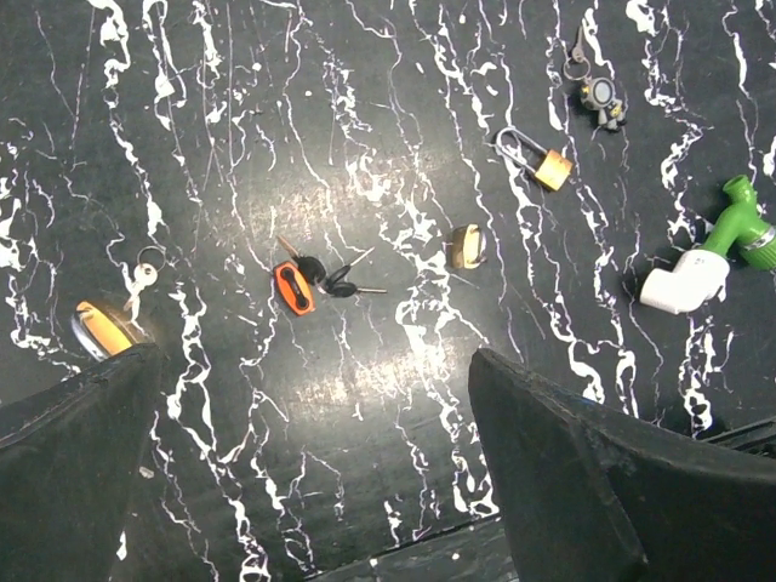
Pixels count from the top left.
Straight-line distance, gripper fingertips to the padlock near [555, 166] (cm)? 40.6
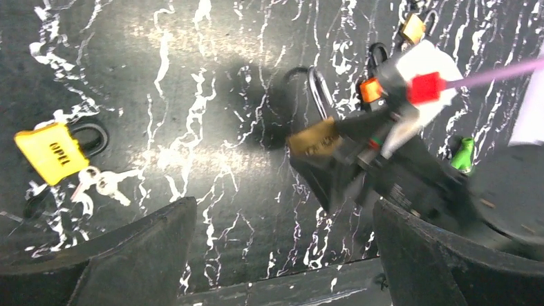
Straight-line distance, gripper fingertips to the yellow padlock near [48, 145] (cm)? 22.8
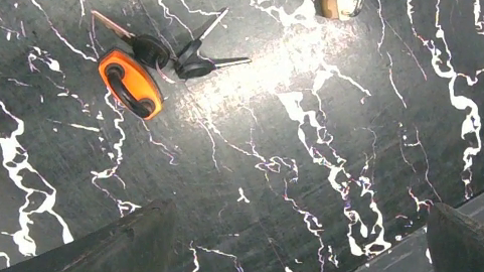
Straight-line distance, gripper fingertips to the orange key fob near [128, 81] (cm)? 15.9
